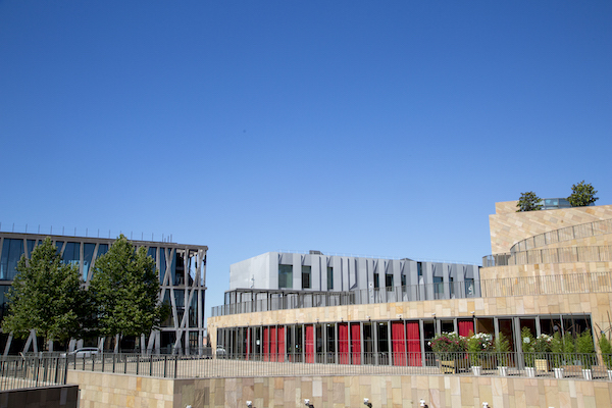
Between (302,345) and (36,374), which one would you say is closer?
(36,374)

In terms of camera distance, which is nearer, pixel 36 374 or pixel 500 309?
pixel 36 374

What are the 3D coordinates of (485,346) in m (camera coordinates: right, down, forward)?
(8.62, 6.85, 26.91)

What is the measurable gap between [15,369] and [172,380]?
6151mm

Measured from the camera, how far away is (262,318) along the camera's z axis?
44625 mm

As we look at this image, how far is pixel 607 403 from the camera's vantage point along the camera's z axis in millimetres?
21219

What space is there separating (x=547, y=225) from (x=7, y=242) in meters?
57.7

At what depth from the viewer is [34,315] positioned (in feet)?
149

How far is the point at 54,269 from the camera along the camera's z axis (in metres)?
47.4

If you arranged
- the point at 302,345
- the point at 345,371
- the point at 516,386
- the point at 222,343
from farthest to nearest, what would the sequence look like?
1. the point at 222,343
2. the point at 302,345
3. the point at 345,371
4. the point at 516,386

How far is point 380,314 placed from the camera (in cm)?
3422

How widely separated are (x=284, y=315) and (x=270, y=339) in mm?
2939

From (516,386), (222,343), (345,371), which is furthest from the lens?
(222,343)

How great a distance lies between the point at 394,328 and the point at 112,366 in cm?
1601

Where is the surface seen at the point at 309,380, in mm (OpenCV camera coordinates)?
(167, 8297, 26203)

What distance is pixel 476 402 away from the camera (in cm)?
2402

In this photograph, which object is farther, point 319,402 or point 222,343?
point 222,343

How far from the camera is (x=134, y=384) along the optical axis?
26.2 metres

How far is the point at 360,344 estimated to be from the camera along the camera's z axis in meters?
35.5

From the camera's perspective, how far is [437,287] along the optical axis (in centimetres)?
3247

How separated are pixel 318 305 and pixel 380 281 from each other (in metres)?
32.9

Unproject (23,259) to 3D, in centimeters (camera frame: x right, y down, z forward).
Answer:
(-2479, 489, 4912)

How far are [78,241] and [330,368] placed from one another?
160 ft
